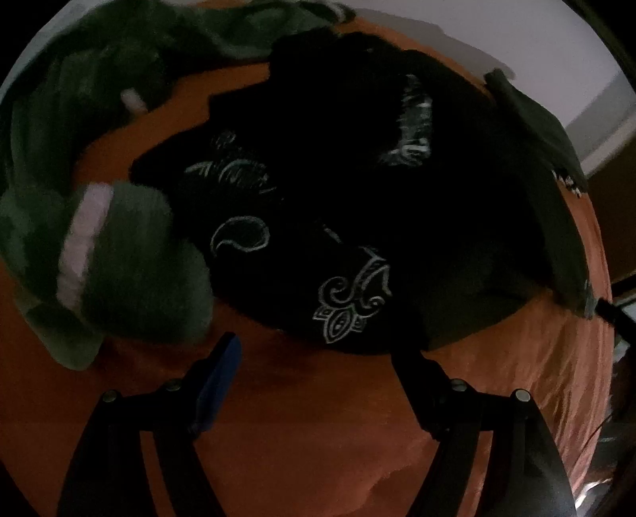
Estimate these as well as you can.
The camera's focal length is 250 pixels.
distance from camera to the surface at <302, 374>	15.2 centimeters
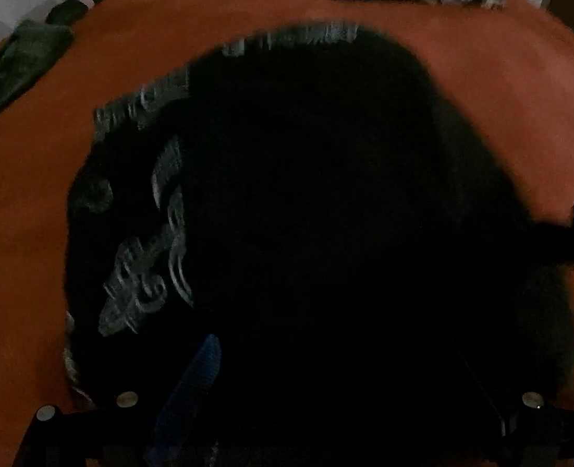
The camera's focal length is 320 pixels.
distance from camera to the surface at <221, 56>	24.1 centimeters
